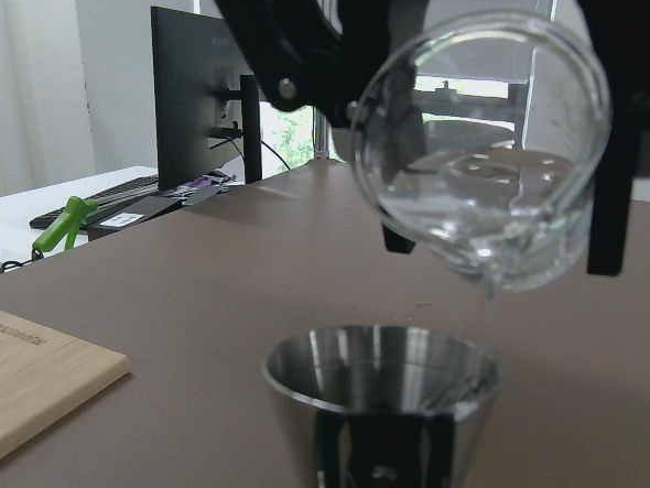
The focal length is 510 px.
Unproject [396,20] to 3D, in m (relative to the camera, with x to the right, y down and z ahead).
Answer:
(0.015, -0.046, 0.106)

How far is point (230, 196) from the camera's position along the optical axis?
105.9cm

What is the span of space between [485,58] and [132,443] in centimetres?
38.9

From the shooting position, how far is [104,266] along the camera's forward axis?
2.296 ft

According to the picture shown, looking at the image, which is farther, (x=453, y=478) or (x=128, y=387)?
(x=128, y=387)

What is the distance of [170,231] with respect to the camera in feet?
2.758

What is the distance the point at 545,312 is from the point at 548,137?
0.575 metres

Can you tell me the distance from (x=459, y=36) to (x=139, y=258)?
0.702m

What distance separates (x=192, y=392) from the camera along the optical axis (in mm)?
447

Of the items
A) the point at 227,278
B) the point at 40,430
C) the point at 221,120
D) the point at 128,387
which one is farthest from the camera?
the point at 221,120

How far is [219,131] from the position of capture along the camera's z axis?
45.48 inches

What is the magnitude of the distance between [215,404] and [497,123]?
0.391 m

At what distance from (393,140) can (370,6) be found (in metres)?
0.028

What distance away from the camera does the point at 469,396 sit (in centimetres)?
12.0

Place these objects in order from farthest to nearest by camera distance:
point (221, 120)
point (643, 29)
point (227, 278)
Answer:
point (221, 120)
point (227, 278)
point (643, 29)

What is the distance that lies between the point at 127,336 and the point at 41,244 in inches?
17.97

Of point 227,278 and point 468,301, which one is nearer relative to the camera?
point 468,301

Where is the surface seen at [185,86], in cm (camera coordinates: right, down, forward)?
(-26.5, -29.9, 97.9)

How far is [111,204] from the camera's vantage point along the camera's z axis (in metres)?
1.108

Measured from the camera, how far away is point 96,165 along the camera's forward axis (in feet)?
7.611

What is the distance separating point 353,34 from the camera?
0.108 metres

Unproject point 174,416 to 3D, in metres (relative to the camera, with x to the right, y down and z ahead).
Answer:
(-0.123, 0.141, 0.417)
